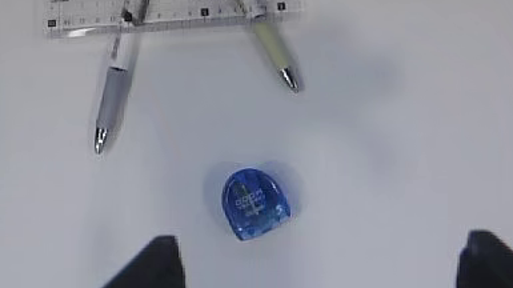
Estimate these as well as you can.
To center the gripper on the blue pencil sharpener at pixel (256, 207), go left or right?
left
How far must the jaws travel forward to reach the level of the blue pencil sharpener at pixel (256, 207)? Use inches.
9.3
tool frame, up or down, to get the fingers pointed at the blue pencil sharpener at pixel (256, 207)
down
